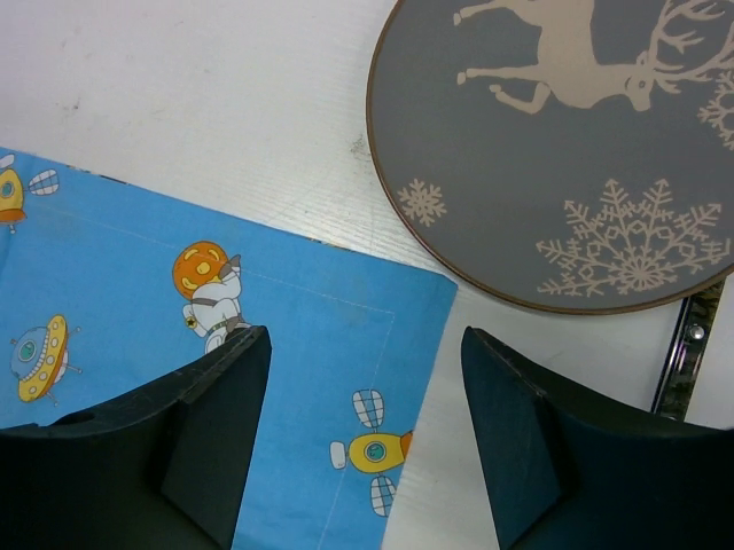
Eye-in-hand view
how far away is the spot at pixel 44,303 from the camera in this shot 27.7 centimetres
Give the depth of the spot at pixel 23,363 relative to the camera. 27.5 centimetres
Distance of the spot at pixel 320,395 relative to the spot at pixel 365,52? 19.7 centimetres
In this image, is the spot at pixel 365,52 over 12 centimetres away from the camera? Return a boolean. true
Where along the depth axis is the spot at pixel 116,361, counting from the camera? 26.7 centimetres
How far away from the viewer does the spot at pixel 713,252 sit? 20.8 centimetres
